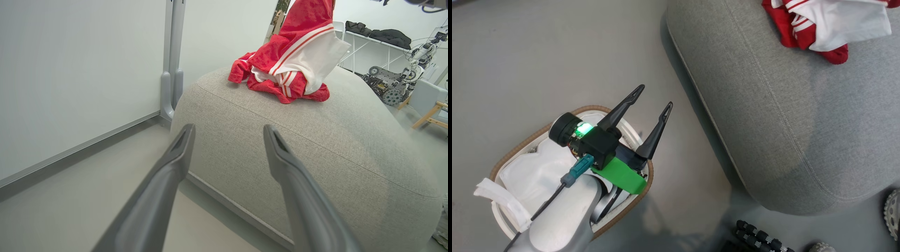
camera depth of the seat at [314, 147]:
28.6 centimetres
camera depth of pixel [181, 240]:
39.9 centimetres
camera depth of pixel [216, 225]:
44.7 centimetres
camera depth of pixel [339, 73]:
69.2 centimetres
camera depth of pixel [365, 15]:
290.1 centimetres
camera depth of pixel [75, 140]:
44.3 centimetres
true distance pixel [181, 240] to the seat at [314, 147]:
36.9 centimetres
